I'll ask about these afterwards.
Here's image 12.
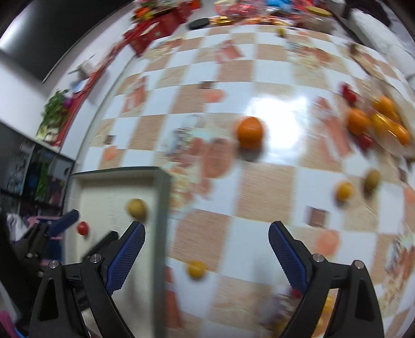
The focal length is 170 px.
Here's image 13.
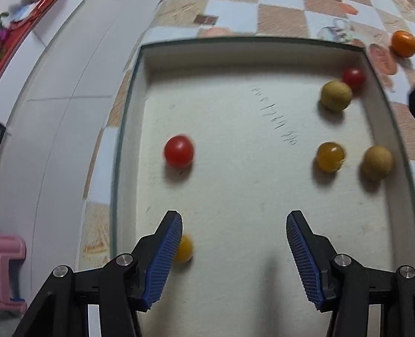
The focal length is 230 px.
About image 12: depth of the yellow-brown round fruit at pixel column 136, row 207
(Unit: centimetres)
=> 18.3
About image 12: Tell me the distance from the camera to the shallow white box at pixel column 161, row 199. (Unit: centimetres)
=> 17.8
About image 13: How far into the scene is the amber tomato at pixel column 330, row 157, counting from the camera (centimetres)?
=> 14.4
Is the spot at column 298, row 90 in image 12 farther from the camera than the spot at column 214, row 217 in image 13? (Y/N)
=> Y
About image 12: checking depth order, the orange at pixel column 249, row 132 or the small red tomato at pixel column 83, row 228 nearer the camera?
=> orange
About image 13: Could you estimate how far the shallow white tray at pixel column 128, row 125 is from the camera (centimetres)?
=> 16.1
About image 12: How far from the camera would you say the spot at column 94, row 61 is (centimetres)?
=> 119.7
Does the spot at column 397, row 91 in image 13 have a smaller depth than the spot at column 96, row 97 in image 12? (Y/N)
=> Y
